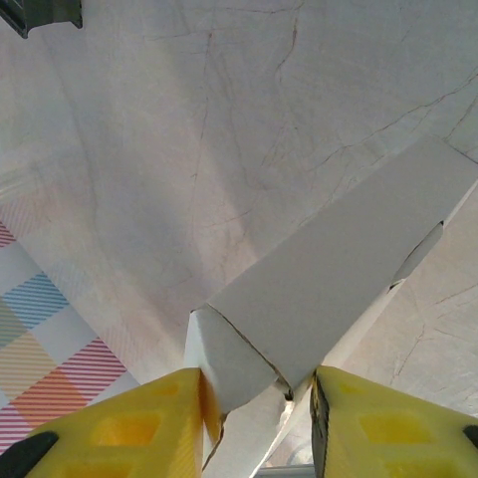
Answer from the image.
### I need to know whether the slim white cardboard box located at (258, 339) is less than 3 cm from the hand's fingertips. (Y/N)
Y

